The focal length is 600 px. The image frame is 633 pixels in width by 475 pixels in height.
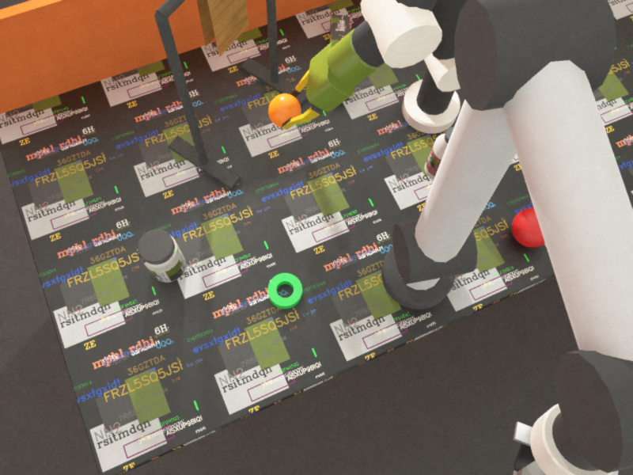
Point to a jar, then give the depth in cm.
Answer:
(161,256), 100.6 cm

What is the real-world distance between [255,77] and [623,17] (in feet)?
2.81

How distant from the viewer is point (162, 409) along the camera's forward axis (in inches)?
40.43

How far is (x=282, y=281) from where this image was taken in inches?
43.18

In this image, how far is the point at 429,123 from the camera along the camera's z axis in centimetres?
120.9

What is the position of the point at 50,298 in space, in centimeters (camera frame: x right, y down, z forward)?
(-48.6, 11.2, 108.9)

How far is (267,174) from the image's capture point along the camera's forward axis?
1.19m

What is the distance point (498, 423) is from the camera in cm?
186.4

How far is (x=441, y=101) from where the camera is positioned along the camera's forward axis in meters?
1.17

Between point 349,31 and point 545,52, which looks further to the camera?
point 349,31

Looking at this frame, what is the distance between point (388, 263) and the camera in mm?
1099

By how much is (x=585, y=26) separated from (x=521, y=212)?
2.102ft

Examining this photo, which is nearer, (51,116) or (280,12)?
(51,116)

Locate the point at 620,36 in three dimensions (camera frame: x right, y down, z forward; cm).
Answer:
(68.6, -45.3, 134.7)

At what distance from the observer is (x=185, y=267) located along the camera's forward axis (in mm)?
1113

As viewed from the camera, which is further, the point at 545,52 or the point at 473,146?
the point at 473,146

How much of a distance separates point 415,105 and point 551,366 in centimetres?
113.5

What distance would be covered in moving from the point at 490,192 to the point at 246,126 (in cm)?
62.4
